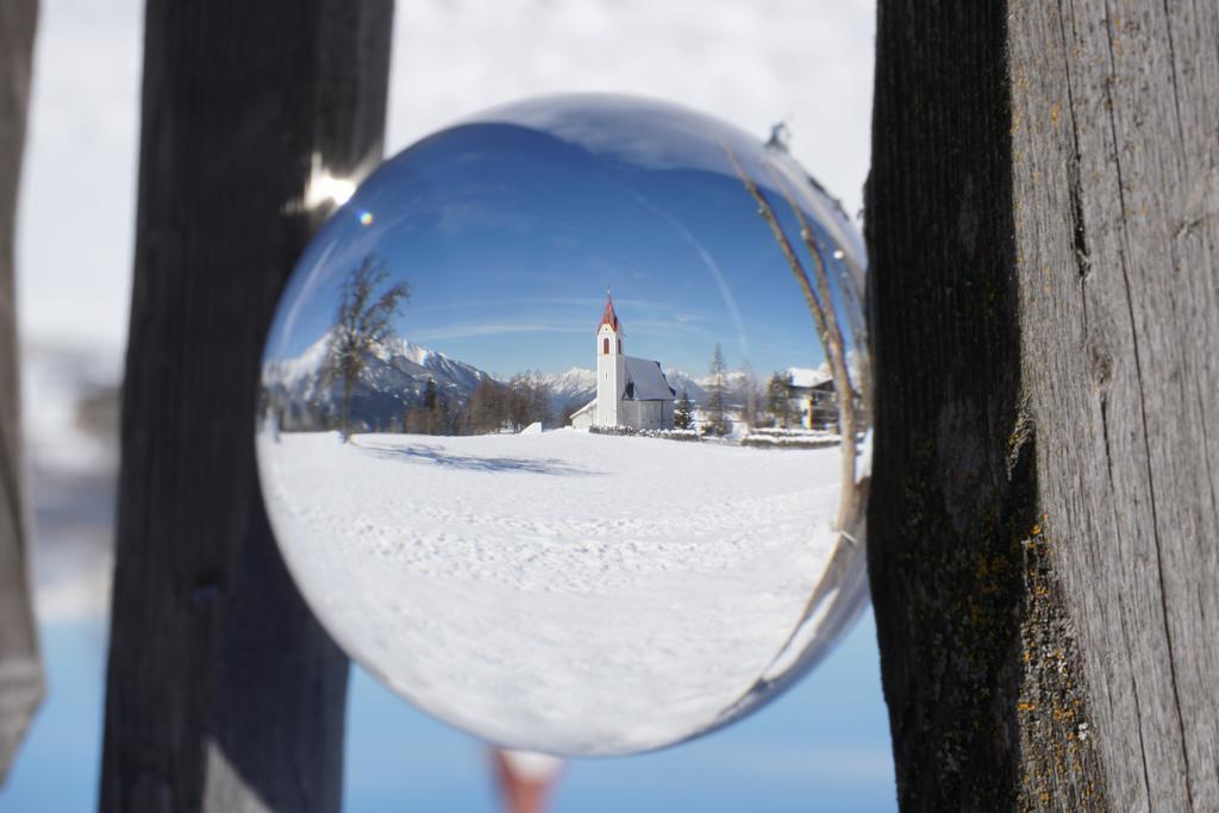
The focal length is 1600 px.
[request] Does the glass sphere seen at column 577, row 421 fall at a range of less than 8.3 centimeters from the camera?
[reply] no
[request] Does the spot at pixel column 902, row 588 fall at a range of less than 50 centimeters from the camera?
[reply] yes
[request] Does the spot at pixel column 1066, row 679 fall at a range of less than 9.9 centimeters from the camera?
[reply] no
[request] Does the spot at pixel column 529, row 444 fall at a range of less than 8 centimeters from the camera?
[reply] no
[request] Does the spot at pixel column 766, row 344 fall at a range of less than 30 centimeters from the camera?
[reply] yes
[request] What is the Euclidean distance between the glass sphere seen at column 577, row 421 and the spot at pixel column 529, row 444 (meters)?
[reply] 0.007 meters or so.
